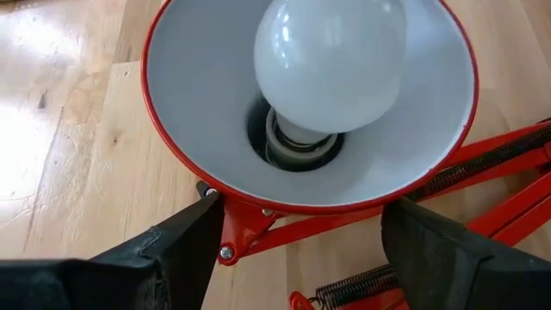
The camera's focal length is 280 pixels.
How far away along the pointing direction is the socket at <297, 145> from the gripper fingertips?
Still 3.4 centimeters.
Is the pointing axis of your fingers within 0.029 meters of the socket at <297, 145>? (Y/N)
Y
